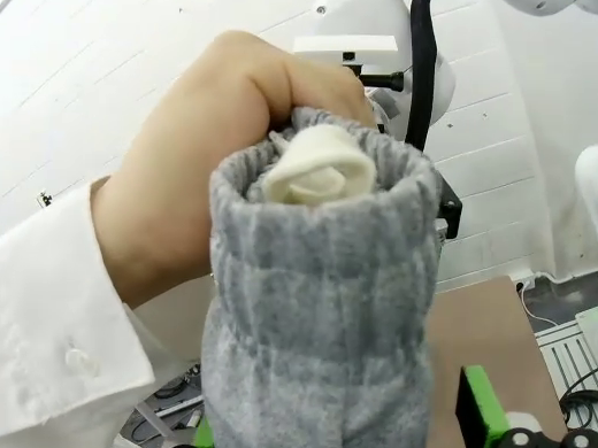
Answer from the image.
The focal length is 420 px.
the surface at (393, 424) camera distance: 3.0 in
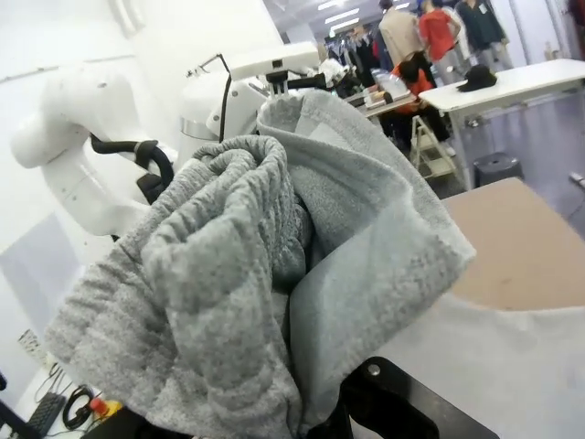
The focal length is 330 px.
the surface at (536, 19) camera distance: 125.9 in
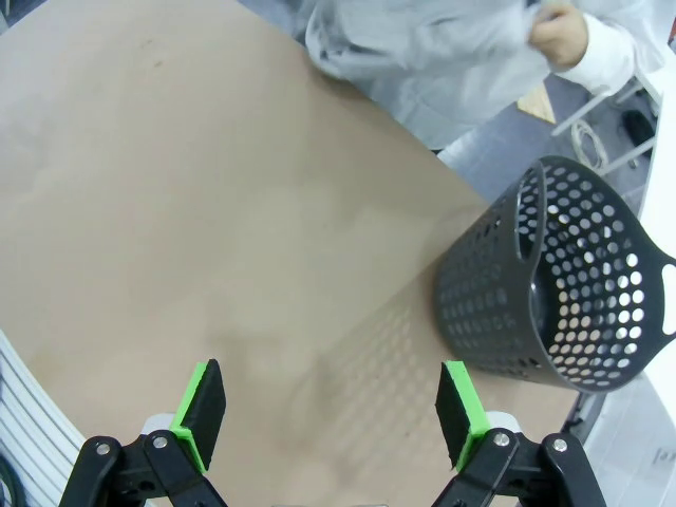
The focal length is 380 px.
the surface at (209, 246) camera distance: 16.8 in
